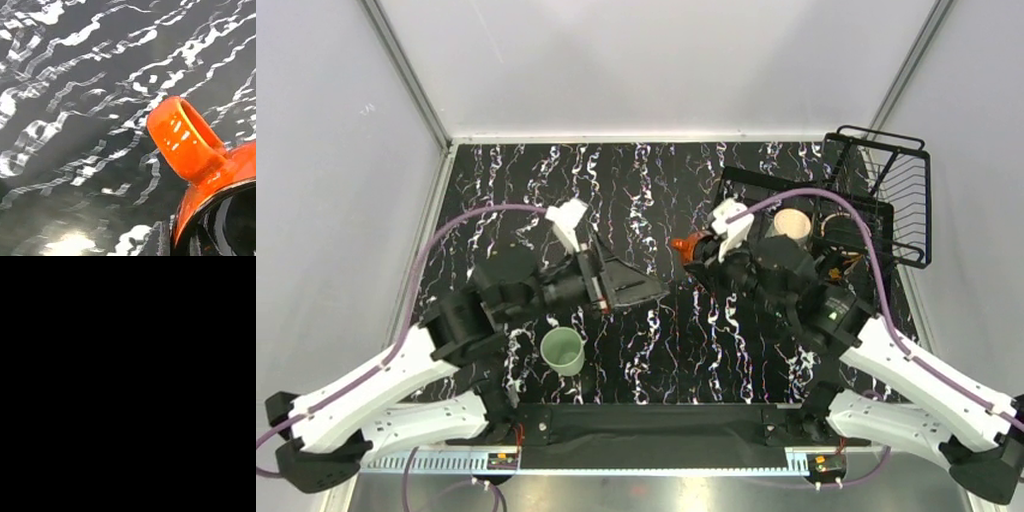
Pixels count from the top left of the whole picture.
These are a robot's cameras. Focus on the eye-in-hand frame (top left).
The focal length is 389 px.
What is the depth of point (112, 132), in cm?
43.2
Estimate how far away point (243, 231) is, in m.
0.16
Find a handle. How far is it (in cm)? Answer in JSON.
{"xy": [183, 138], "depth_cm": 12.1}
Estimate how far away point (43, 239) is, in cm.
38.4
